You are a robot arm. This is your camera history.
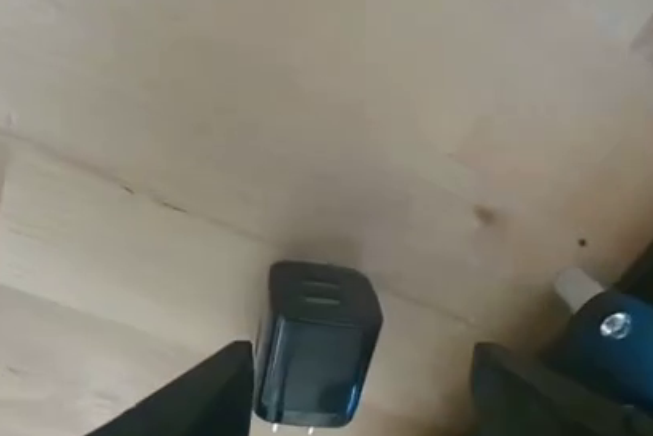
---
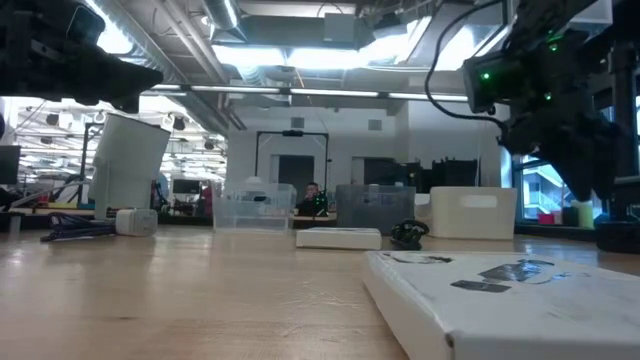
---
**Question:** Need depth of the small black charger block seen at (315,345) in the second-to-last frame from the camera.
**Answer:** 0.128 m

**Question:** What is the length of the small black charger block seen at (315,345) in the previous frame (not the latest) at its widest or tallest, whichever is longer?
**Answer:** 0.046 m

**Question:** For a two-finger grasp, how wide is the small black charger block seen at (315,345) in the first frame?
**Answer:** 0.029 m

